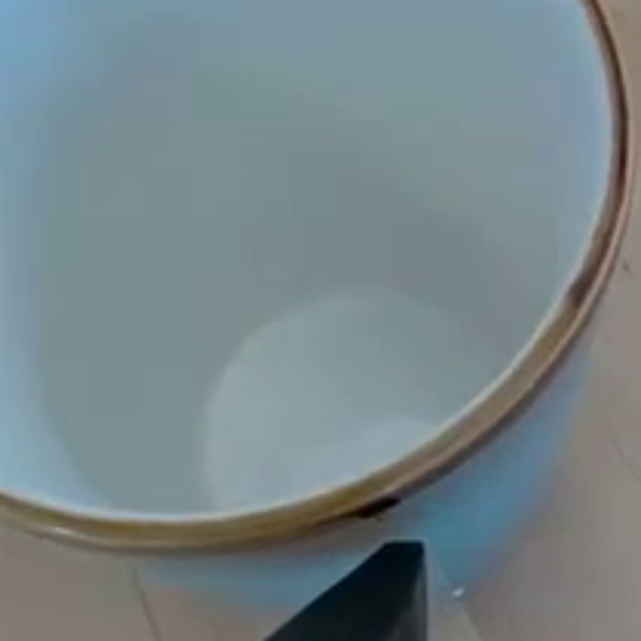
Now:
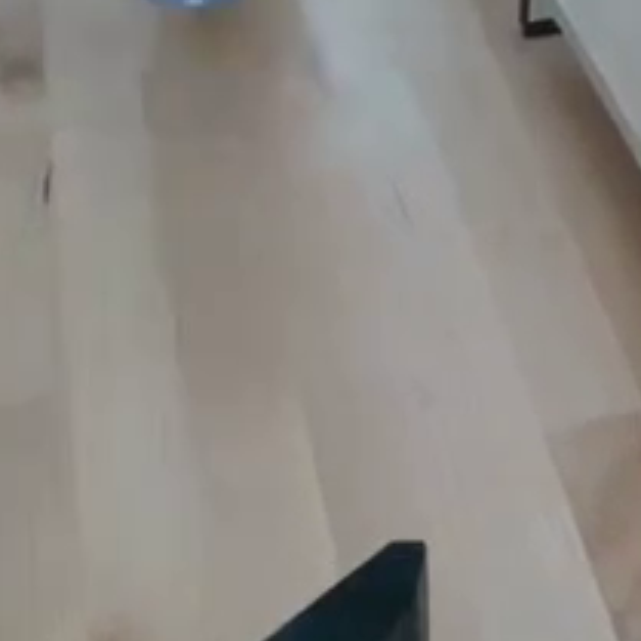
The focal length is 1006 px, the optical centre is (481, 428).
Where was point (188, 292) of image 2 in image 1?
hidden
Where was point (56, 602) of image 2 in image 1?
out of view
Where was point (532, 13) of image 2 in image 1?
out of view
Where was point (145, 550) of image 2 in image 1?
out of view
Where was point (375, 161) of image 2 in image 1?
out of view
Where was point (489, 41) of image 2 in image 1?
out of view
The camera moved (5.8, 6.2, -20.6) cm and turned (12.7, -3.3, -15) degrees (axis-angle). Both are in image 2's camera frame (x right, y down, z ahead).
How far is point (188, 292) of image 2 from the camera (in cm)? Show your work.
Same point in image 1: hidden, so can't triangulate
Depth ≈ 44.8 cm
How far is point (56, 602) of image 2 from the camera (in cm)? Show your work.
Same point in image 1: out of view, so can't triangulate
Depth ≈ 36.9 cm
